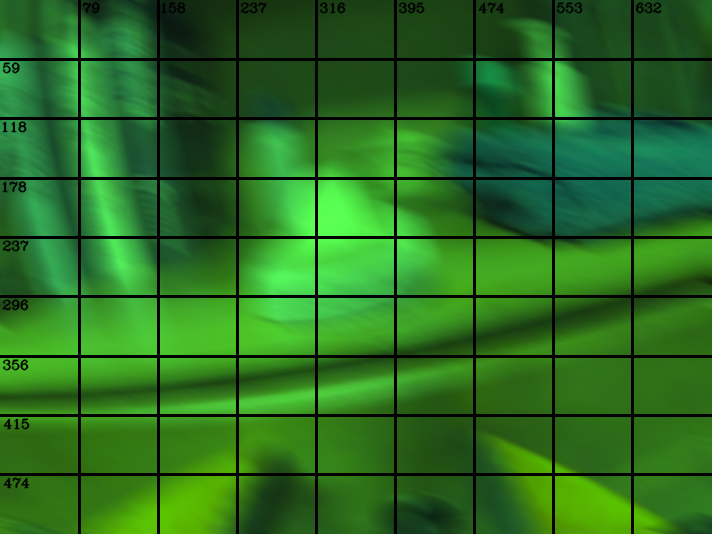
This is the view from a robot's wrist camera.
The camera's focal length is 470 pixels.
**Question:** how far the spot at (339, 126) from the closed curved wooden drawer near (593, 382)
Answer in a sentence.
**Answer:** As the crow flies, the spot at (339, 126) to the closed curved wooden drawer near (593, 382) is 0.420 meters.

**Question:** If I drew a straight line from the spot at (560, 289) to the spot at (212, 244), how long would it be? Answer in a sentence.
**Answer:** Between the spot at (560, 289) and the spot at (212, 244), the distance is 0.306 meters.

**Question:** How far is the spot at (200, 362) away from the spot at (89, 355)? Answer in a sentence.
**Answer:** As the crow flies, the spot at (200, 362) to the spot at (89, 355) is 0.069 meters.

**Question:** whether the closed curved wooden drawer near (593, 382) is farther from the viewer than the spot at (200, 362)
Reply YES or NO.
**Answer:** NO

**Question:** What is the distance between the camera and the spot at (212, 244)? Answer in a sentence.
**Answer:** The spot at (212, 244) lies at roughly 0.392 meters from the camera.

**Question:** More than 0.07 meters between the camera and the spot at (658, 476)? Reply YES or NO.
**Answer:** YES

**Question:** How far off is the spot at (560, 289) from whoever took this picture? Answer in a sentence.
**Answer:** The spot at (560, 289) lies at roughly 0.164 meters from the camera.

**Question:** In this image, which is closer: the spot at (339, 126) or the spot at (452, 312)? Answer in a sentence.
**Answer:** Of the spot at (452, 312) and the spot at (339, 126), the one nearer the lens is the spot at (452, 312).

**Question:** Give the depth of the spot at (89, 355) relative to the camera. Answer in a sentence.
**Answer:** The z-distance from the camera to the spot at (89, 355) is 0.186 meters.

